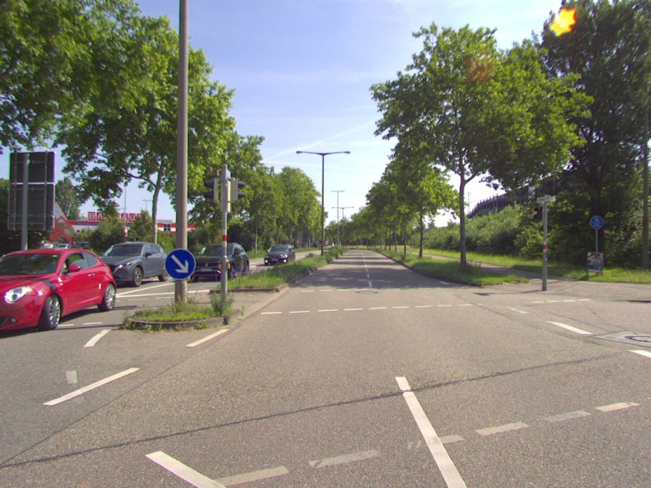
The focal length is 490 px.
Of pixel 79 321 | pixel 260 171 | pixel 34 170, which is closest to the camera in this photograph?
pixel 79 321

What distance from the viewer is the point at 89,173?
1075 inches

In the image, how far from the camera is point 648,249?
24072 millimetres

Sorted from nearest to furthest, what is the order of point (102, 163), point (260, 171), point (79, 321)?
point (79, 321) < point (102, 163) < point (260, 171)

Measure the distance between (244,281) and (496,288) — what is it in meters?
10.0

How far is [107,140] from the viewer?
26361mm

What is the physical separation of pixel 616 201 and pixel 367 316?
26768 millimetres

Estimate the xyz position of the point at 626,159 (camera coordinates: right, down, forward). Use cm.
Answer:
(1752, -476, 2827)

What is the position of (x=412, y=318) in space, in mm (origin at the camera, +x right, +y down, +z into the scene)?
(1907, 1590, 10742)

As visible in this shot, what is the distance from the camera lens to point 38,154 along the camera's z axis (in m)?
18.9

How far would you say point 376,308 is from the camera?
1235cm

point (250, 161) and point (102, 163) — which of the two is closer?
point (102, 163)

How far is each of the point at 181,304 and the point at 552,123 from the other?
1818 cm

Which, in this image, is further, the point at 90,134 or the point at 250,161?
the point at 250,161

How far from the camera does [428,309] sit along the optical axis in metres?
12.4

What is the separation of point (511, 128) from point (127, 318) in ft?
61.8

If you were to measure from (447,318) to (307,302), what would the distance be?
3.96m

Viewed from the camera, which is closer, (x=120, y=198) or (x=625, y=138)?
(x=625, y=138)

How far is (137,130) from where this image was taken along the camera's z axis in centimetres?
2552

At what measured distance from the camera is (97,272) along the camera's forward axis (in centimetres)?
1059

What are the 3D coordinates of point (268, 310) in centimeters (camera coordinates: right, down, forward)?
(-135, 153, 1159)

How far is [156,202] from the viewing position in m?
29.8

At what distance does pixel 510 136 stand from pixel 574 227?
14288mm
